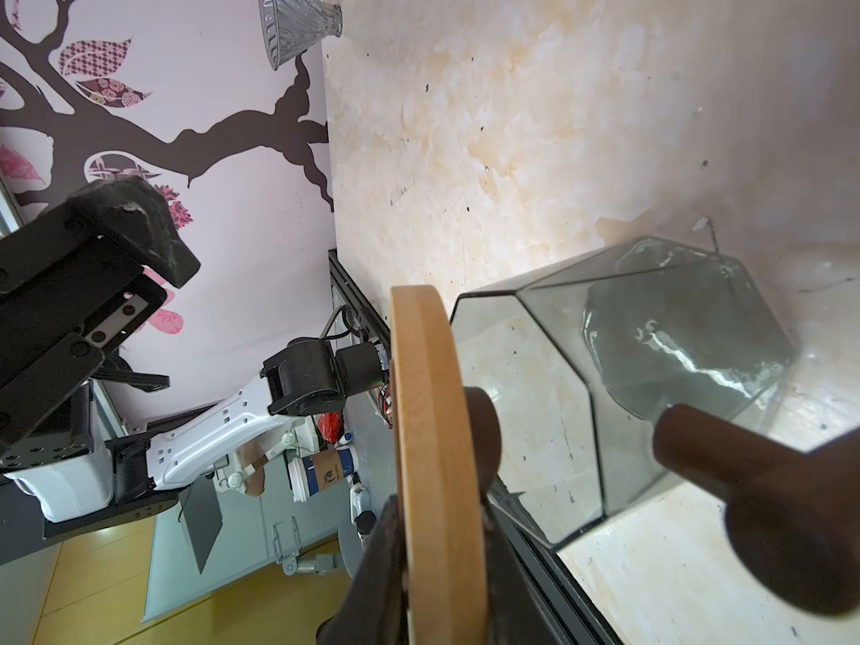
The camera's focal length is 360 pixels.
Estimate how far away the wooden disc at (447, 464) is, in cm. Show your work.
Actual size ≈ 1.3 cm
Edge pixels: (398, 469), (475, 462)
Apparent size = √((475 - 398)² + (469 - 462)²) = 77 px
Depth = focal length · actual size / apparent size = 360 · 1.3 / 77 = 6.1 cm
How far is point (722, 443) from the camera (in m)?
0.081
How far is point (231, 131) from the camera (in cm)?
58.8
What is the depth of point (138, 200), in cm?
16.9
